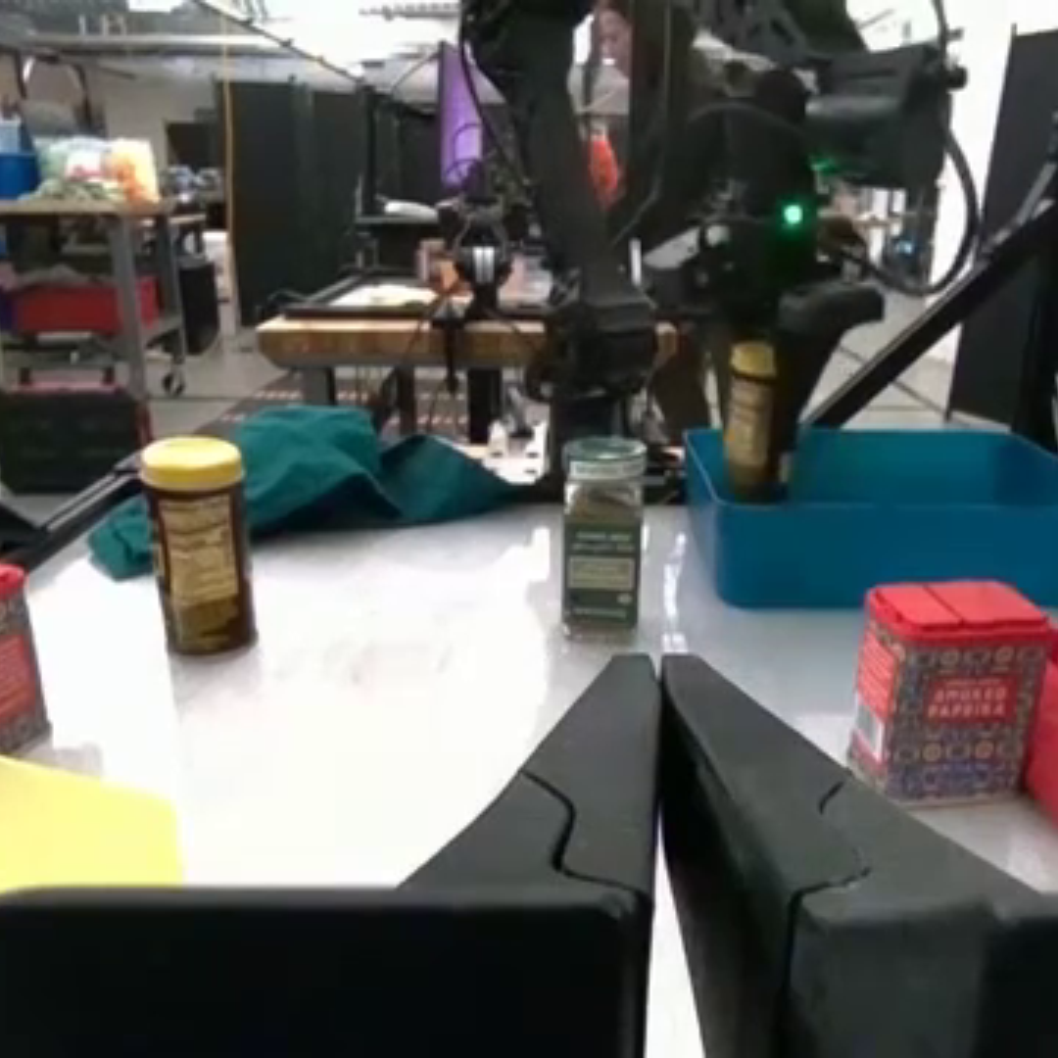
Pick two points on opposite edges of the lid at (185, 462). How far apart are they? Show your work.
True size ≈ 4.7 cm
Edge pixels: (142, 462), (239, 462)
Apparent size = 239 − 142 = 97 px
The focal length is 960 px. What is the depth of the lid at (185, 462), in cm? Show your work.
Distance = focal length × true size / apparent size = 960 × 4.7 / 97 = 46.5 cm
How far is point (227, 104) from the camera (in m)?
4.482
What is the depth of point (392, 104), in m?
3.360
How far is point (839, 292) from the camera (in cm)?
55.9
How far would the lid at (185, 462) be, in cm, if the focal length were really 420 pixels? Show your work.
Distance = focal length × true size / apparent size = 420 × 4.7 / 97 = 20.4 cm
